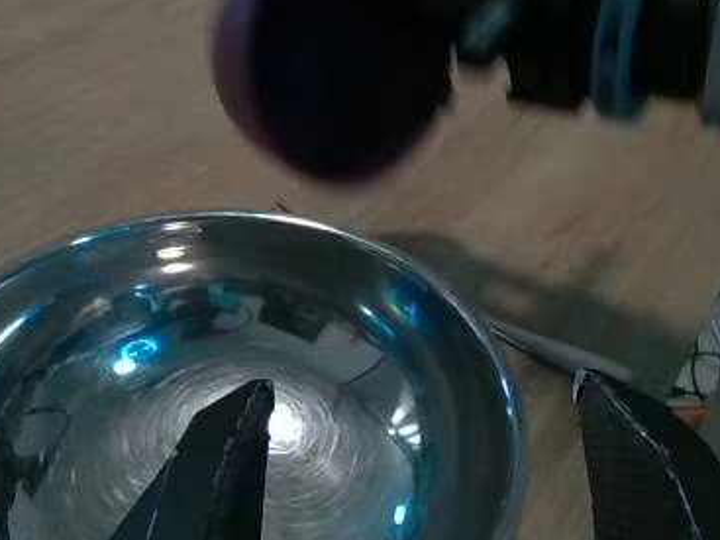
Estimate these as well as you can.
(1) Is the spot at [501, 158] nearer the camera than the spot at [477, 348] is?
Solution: Nope.
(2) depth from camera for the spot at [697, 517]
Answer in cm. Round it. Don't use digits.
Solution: Seven centimetres.
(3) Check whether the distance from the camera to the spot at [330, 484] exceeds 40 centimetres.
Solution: Nope.
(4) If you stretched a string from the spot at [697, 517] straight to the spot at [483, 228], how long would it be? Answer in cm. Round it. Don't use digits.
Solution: Thirty-four centimetres.
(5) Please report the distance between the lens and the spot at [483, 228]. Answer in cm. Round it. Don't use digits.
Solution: Forty-one centimetres.
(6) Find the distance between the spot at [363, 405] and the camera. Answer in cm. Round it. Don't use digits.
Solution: Twenty-seven centimetres.
